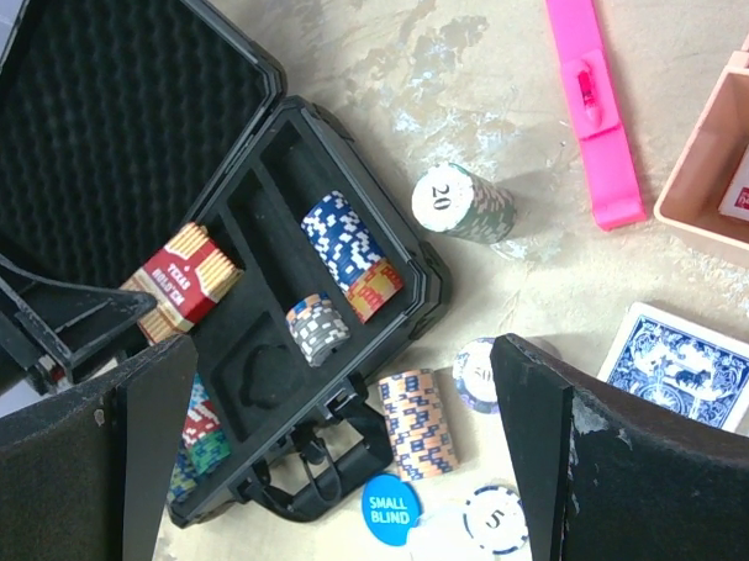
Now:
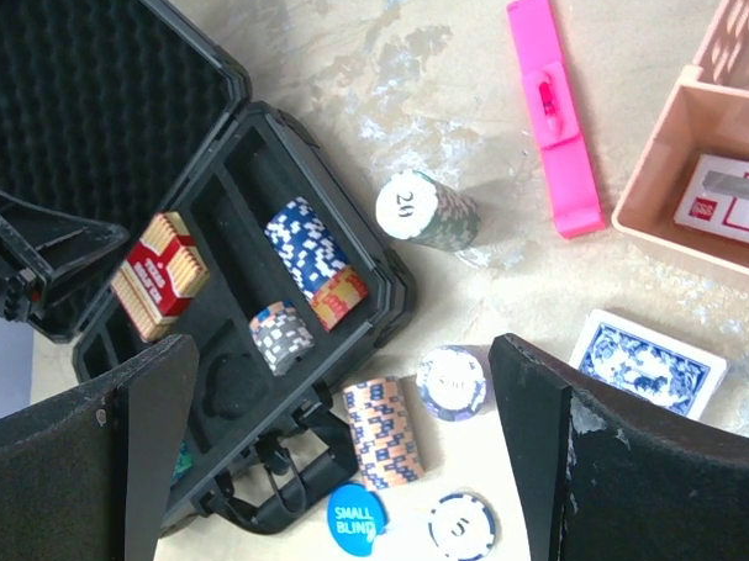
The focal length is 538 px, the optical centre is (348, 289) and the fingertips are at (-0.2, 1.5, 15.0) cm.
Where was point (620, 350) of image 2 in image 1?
[660, 344]
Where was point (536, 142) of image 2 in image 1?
[574, 132]
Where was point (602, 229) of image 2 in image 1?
[643, 221]
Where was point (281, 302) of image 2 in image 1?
[318, 294]
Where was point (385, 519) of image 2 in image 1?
[420, 510]
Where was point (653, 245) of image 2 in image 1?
[696, 237]
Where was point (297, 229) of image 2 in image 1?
[333, 223]
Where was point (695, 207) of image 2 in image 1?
[742, 198]
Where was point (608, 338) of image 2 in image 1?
[649, 331]
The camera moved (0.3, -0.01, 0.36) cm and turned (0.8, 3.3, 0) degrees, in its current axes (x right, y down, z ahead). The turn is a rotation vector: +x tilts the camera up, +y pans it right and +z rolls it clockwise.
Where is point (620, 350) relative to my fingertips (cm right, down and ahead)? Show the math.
In image 1: (660, 344)
Lens distortion: small
Without the rotation = (660, 344) rotated by (-0.8, -3.3, 0) degrees = (620, 350)
Disparity in x = 620 - 620 = 0 px, too small to triangulate
Estimated depth ~ 28.0 cm
Right of the camera = (x - centre x) * depth / focal length = (620 - 348) * 28.0 / 538 = 14.2 cm
Down from the camera = (y - centre y) * depth / focal length = (350 - 289) * 28.0 / 538 = 3.2 cm
From the fingertips = (right, down, depth) - fingertips = (14.2, 3.2, 28.0) - (-0.2, 1.5, 15.0) = (14.4, 1.7, 13.0) cm
Between the fingers? no
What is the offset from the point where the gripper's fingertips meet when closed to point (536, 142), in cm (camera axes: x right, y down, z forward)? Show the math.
In image 1: (574, 132)
Lens distortion: small
Without the rotation = (574, 132) rotated by (-0.8, -3.3, 0) degrees = (538, 143)
Disparity in x = 538 - 536 = 2 px, too small to triangulate
Estimated depth ~ 32.4 cm
Right of the camera ~ 11.4 cm
Down from the camera ~ -9.0 cm
From the fingertips = (right, down, depth) - fingertips = (11.4, -9.0, 32.4) - (-0.2, 1.5, 15.0) = (11.6, -10.5, 17.4) cm
Between the fingers? no
